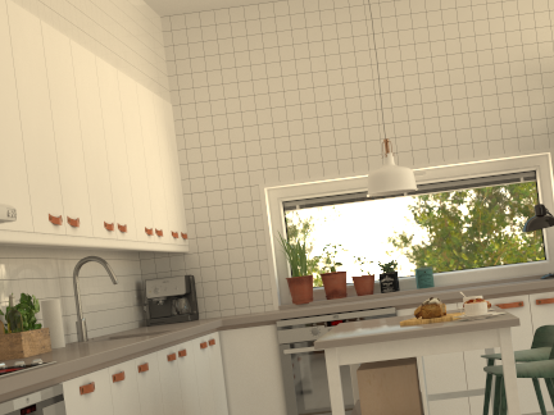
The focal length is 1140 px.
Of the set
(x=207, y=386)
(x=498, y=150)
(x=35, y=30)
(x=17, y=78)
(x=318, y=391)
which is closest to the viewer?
(x=17, y=78)

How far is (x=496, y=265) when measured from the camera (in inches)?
287

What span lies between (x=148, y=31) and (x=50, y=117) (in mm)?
2298

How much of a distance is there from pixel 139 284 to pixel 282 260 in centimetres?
94

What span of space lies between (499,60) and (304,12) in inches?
50.5

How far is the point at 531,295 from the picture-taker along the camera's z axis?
655 centimetres

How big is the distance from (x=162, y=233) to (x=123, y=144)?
0.72 meters

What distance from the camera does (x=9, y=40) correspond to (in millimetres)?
4487

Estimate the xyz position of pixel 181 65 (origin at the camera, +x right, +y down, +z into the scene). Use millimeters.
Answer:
(-609, -907, 7447)

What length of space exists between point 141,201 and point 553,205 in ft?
8.85

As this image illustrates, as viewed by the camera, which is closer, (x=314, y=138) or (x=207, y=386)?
(x=207, y=386)

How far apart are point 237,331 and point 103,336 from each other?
0.89 m

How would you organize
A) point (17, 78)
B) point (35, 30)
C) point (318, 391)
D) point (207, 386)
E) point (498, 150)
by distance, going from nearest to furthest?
point (17, 78) → point (35, 30) → point (207, 386) → point (318, 391) → point (498, 150)

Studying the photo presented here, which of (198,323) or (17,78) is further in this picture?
(198,323)

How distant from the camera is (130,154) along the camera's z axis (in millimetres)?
6140

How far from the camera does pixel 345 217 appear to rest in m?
7.44

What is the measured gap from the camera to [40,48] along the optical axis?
15.9 ft

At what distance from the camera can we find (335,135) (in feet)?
23.9

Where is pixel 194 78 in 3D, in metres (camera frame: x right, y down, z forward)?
(-0.53, -0.82, 7.43)

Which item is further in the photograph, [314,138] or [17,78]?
[314,138]

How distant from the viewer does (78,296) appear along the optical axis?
5735mm

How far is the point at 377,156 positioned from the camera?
7.26 metres

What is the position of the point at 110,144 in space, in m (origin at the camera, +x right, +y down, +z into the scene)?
(-0.82, -0.31, 5.77)
